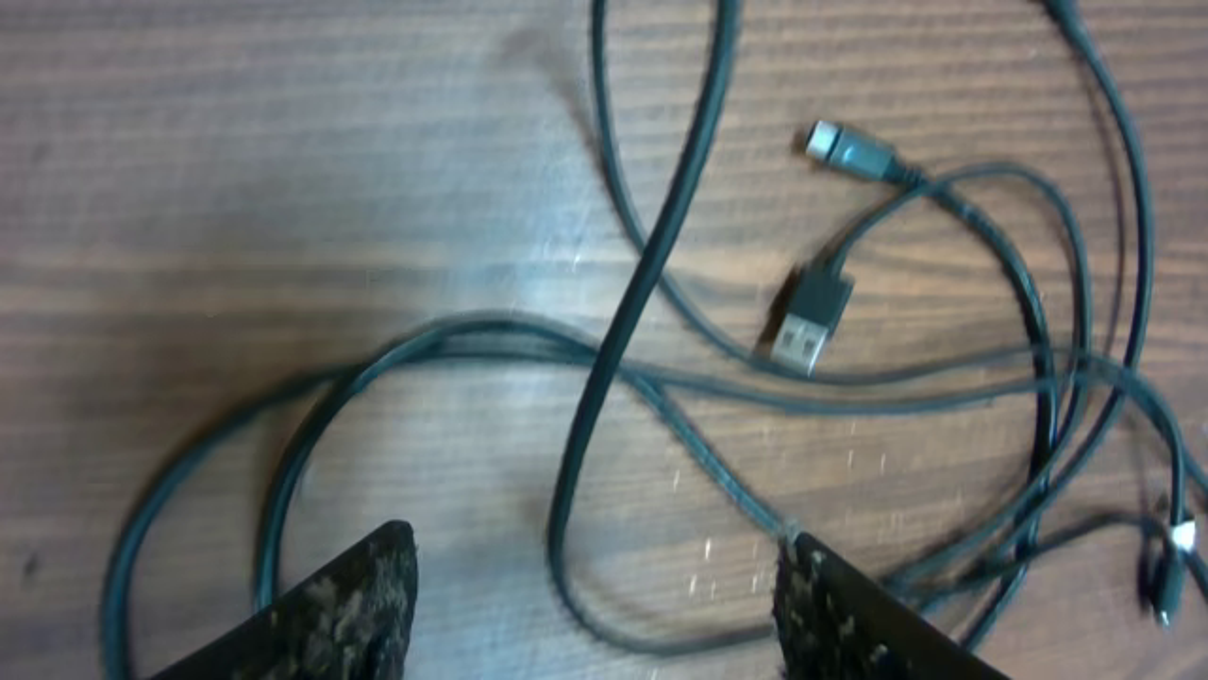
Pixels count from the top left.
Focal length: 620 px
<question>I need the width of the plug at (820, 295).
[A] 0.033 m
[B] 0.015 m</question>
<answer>B</answer>
